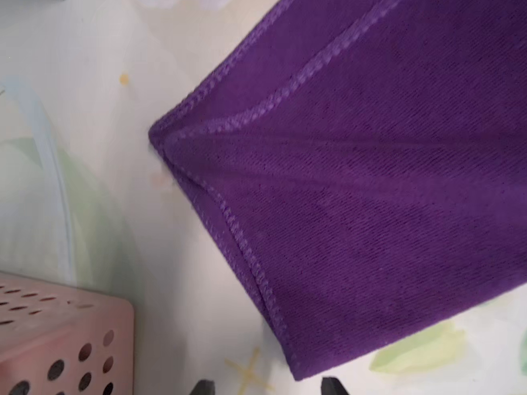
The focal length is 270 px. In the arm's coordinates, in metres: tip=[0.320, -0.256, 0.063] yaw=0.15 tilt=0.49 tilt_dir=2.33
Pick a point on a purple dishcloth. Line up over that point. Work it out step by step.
Purple dishcloth: at (416, 145)
Going straight down, the gripper lands at: (295, 320)
Gap right in the picture ≈ 0.052 m
Gap up in the picture ≈ 0.079 m
Picture right, in the arm's axes = (cos(yaw), sin(yaw)) = (cos(0.15), sin(0.15)) = (0.989, 0.149)
Picture up, in the arm's axes = (-sin(yaw), cos(yaw)) = (-0.149, 0.989)
Move = gap right × picture right + gap up × picture up = 0.052 × (0.989, 0.149) + 0.079 × (-0.149, 0.989) = (0.040, 0.086) m
Goal = tip + move = (0.320, -0.256) + (0.040, 0.086) = (0.360, -0.170) m
Distance to move = √(0.040² + 0.086²) = 0.095 m
Lined up before moving (within 0.02 m)? 0.095 ≥ 0.02, so no
